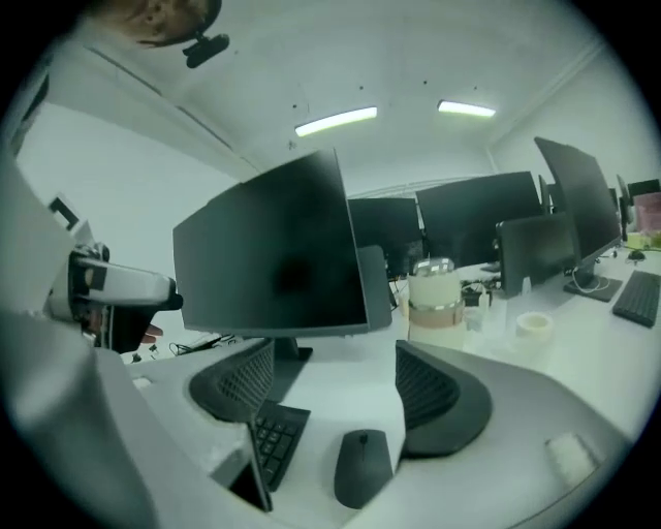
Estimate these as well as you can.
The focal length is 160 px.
**Question:** Give the depth of pixel (331,148) relative to the camera. Answer in a sentence.
**Answer:** The depth is 23.9cm.

**Question:** Give me the range from the camera to pixel (233,286). Answer in a sentence.
**Answer:** It's about 29.5cm away.

**Question:** Compute the depth of pixel (285,153) in camera coordinates. Answer in a sentence.
**Answer:** That's 280.6cm.

**Question:** Depth to pixel (333,383), please. Tell me briefly.
**Answer:** 26.7cm.

**Question:** For this photo, is pixel (354,356) or pixel (385,190) closer to the camera? Tell me briefly.
**Answer:** Should be pixel (354,356).

**Question:** How far apart, point to point, are pixel (333,383) and pixel (385,190)? Tell me briefly.
**Answer:** About 330.4cm.

**Question:** Range to pixel (458,156)? Tell me briefly.
**Answer:** 252.4cm or so.

